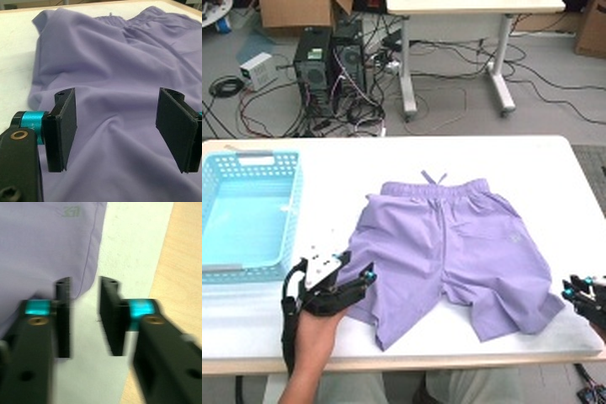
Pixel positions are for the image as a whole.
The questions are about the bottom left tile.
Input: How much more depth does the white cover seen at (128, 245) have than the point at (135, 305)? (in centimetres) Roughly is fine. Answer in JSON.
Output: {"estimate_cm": 13}
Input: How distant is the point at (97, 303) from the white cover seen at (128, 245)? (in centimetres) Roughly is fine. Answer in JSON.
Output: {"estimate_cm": 9}
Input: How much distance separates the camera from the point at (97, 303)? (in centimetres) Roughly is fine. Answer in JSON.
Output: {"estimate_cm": 17}
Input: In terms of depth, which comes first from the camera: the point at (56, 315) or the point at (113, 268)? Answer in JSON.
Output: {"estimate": "point at (56, 315)"}
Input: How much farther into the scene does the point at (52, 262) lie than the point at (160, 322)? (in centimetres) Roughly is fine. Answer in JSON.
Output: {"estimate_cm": 9}
